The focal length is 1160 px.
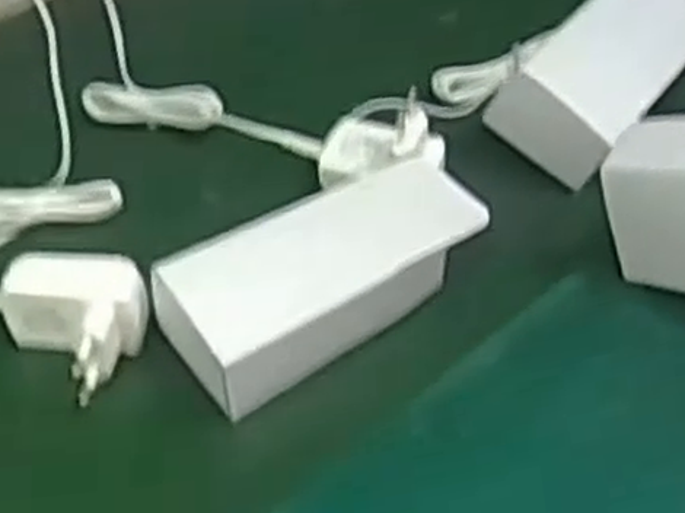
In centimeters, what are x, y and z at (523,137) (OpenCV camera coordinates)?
(9.5, -6.2, 60.0)

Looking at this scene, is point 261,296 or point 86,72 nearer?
point 261,296

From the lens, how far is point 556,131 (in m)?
0.577

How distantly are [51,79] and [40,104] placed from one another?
0.045 ft

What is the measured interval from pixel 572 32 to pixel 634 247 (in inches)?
5.36

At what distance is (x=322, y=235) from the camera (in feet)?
1.738

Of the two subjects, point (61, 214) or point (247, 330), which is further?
point (61, 214)

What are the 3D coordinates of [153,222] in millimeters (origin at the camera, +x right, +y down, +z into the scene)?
(-102, -19, 636)

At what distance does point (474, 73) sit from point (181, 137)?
0.169m

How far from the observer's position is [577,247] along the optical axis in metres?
0.578

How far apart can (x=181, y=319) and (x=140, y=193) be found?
15.6cm

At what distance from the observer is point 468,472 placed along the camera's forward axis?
474mm

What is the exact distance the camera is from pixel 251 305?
0.501 meters

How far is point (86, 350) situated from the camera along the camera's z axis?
19.77 inches

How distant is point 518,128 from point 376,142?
7.4 cm

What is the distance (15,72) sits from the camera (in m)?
0.589

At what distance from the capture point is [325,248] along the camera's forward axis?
52.3 cm

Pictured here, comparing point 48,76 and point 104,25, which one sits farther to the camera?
point 104,25

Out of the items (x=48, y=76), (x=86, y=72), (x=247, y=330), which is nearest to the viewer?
(x=247, y=330)

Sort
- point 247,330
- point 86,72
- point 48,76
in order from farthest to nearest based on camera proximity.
point 86,72
point 48,76
point 247,330

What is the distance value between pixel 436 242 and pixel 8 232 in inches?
8.74

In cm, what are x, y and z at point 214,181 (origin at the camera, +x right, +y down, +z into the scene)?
(-6.9, -4.1, 62.9)

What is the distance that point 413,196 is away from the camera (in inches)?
21.35
